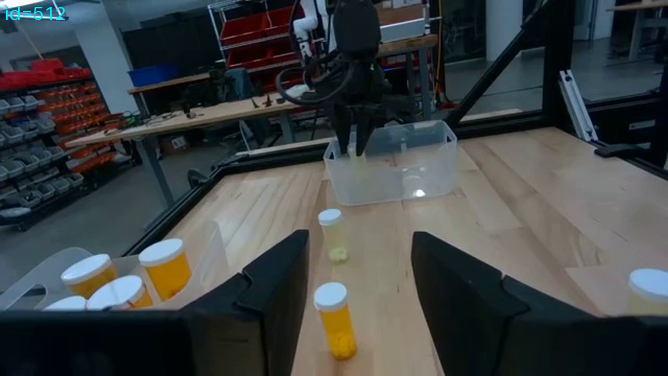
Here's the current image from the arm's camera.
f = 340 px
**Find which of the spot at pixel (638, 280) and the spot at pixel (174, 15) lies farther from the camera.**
The spot at pixel (174, 15).

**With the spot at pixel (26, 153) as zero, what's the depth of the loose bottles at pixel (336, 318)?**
Around -3.326 m.

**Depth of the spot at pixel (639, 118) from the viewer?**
Around 0.673 m.

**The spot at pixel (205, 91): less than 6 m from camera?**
Yes.

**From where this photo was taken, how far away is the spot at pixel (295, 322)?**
Around 0.087 m.

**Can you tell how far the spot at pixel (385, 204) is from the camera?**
Around 0.518 m.

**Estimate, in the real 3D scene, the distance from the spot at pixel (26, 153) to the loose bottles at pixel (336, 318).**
Around 4.732 m.

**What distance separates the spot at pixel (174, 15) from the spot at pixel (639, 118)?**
Around 4.887 m.

